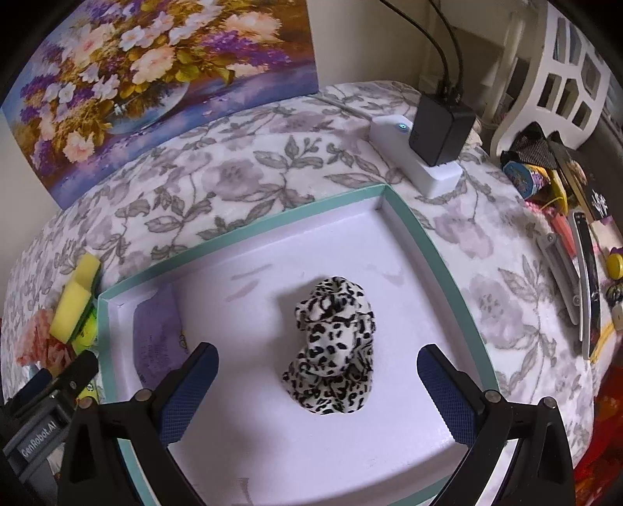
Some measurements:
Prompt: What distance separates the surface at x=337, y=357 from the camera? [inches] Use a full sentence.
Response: The estimated depth of the surface at x=337, y=357 from the camera is 4.8 in.

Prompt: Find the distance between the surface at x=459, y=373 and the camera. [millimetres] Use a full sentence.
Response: Relative to the camera, the surface at x=459, y=373 sits at a depth of 76 mm.

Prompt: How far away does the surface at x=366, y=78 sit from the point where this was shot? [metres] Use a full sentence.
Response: The depth of the surface at x=366, y=78 is 0.357 m.

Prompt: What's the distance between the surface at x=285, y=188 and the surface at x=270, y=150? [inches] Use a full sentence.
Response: Measured point to point, the surface at x=285, y=188 and the surface at x=270, y=150 are 2.8 in apart.

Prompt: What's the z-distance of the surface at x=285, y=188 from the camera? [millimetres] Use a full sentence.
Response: Relative to the camera, the surface at x=285, y=188 sits at a depth of 232 mm.

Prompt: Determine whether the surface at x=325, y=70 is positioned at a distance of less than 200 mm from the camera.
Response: No.

